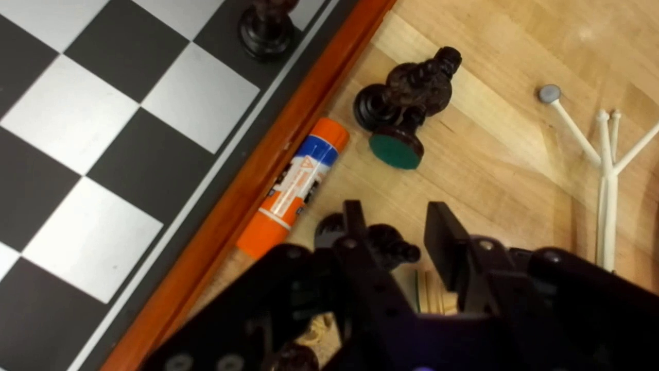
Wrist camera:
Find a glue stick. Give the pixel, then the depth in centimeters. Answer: (296, 185), 19.1 cm
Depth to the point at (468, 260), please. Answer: Roughly 12.3 cm.
